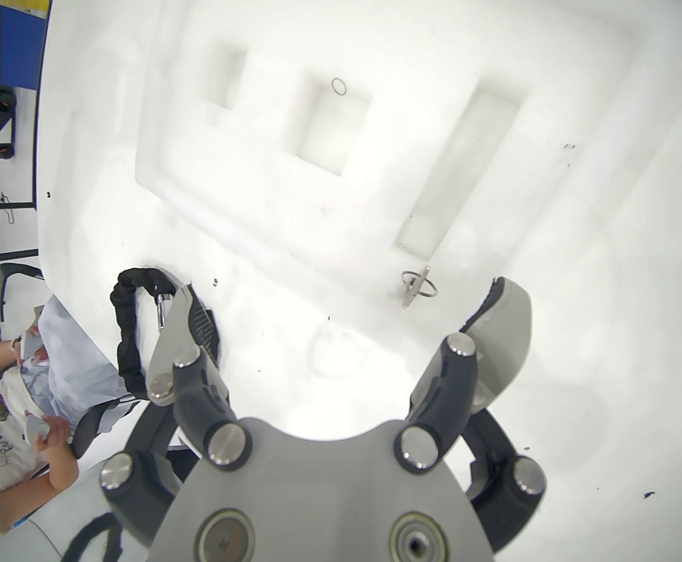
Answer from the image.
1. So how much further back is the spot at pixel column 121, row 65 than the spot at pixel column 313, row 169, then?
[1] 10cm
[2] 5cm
1
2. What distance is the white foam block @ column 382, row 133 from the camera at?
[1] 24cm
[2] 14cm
2
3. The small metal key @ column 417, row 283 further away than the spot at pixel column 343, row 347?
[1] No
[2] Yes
1
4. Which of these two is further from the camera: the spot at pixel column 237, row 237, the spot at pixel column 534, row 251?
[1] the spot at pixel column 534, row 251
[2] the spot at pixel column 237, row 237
2
